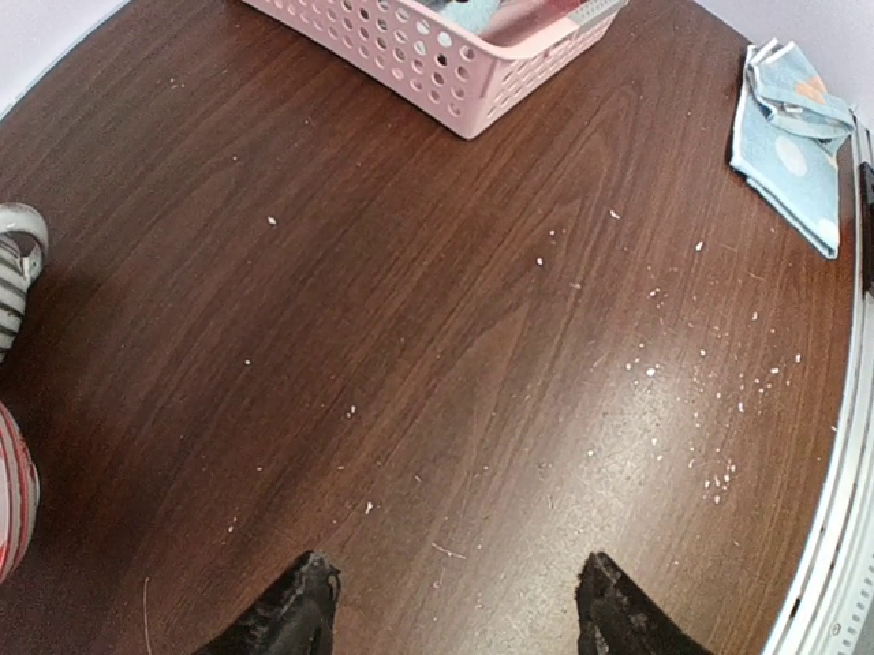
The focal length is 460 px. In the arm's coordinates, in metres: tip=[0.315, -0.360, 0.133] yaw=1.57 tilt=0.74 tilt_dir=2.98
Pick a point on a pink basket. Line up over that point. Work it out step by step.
Pink basket: at (462, 78)
Where the gripper would land: (416, 525)
Offset right in the picture ≈ 0.015 m
Offset up in the picture ≈ 0.228 m
Picture right, in the arm's axes = (cos(yaw), sin(yaw)) = (cos(1.57), sin(1.57)) = (0.001, 1.000)
Picture up, in the arm's axes = (-sin(yaw), cos(yaw)) = (-1.000, 0.001)
Move = offset right · picture right + offset up · picture up = 0.015 · (0.001, 1.000) + 0.228 · (-1.000, 0.001) = (-0.228, 0.015) m
New position = tip + move = (0.315, -0.360) + (-0.228, 0.015) = (0.087, -0.345) m
Length of the move = √((-0.228)² + 0.015²) = 0.228 m
Lined up to begin with (within 0.02 m)? 0.228 ≥ 0.02, so no
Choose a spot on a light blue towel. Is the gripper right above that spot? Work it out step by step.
Light blue towel: at (790, 167)
Where the gripper would land: (416, 525)
Offset right in the picture ≈ 0.330 m
Offset up in the picture ≈ 0.273 m
Picture right, in the arm's axes = (cos(yaw), sin(yaw)) = (cos(1.57), sin(1.57)) = (0.001, 1.000)
Picture up, in the arm's axes = (-sin(yaw), cos(yaw)) = (-1.000, 0.001)
Move = offset right · picture right + offset up · picture up = 0.330 · (0.001, 1.000) + 0.273 · (-1.000, 0.001) = (-0.273, 0.330) m
New position = tip + move = (0.315, -0.360) + (-0.273, 0.330) = (0.042, -0.030) m
Length of the move = √((-0.273)² + 0.330²) = 0.428 m
Lined up (within 0.02 m)? 0.428 ≥ 0.02, so no
